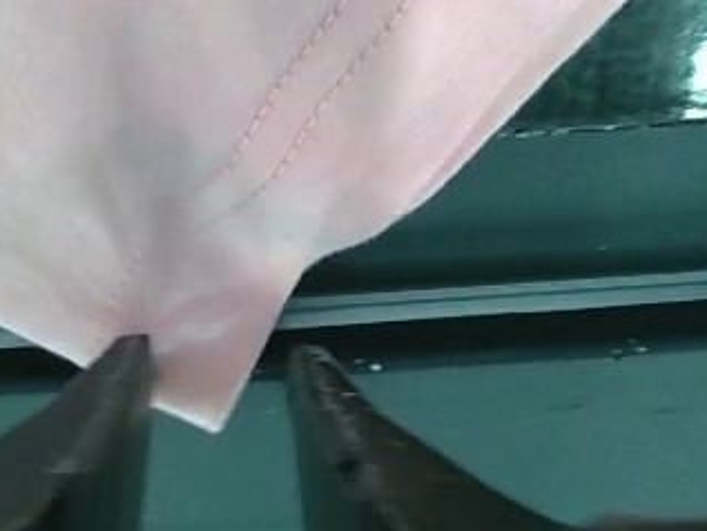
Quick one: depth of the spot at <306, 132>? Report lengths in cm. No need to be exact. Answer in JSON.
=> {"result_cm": 12}
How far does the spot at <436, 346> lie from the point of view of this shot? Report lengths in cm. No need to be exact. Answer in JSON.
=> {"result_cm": 15}
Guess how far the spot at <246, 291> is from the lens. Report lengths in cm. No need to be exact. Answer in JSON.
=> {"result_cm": 13}
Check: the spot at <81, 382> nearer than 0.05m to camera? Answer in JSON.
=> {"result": false}
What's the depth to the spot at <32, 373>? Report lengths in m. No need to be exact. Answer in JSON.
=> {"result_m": 0.15}
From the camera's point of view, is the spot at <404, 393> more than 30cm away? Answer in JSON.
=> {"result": false}
